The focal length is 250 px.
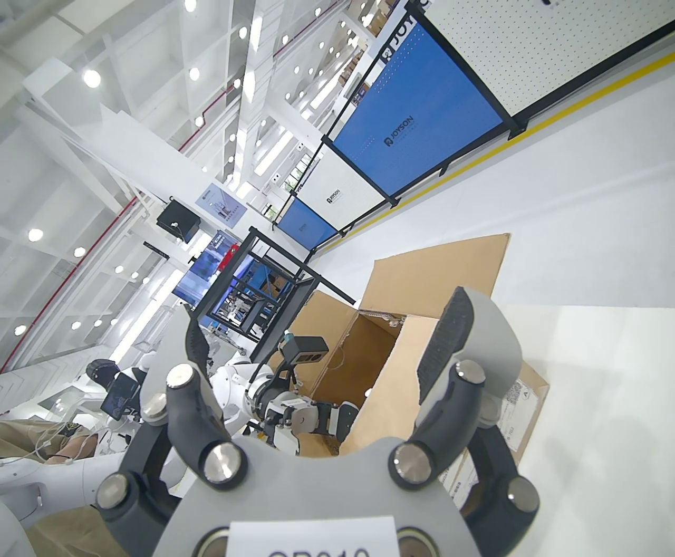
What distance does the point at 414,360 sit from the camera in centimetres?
33.3

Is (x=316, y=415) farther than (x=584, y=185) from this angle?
No

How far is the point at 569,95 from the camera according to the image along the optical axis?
1483 mm

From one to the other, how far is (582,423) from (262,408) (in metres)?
0.417

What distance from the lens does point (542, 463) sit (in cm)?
28.8

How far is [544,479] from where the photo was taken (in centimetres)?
27.8

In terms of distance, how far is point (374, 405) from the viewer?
0.341 metres

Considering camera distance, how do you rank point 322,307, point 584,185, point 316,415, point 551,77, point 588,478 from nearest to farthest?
point 588,478
point 316,415
point 322,307
point 584,185
point 551,77

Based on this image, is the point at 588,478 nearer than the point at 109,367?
Yes

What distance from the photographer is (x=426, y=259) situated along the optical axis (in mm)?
417

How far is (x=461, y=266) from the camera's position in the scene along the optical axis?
0.343 metres

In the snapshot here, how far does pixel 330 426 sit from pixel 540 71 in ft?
7.638

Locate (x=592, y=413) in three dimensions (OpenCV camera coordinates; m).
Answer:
(0.304, 0.154, 0.275)

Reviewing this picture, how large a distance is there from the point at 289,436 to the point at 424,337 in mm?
227

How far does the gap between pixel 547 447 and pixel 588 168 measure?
1457mm

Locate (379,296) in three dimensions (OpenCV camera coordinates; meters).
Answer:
(0.092, 0.033, 0.497)

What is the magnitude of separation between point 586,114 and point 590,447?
1.917 m

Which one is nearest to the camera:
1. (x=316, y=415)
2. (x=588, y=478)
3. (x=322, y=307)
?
(x=588, y=478)

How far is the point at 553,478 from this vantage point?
0.272 m

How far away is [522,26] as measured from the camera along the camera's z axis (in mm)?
1323

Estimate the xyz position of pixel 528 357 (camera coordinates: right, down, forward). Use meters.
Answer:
(0.294, 0.115, 0.372)

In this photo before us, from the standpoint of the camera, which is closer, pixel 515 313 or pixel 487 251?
pixel 487 251

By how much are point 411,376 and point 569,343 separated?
0.233 m
